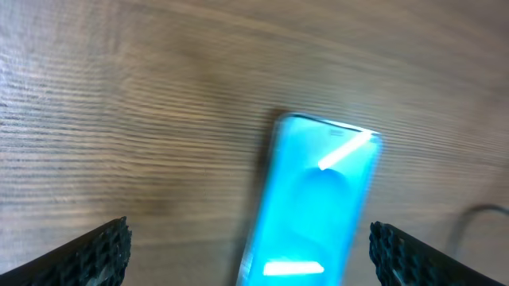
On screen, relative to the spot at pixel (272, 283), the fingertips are higher.
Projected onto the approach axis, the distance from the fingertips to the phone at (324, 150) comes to 5.5 cm.
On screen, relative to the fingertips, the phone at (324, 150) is higher.
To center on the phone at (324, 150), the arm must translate right.
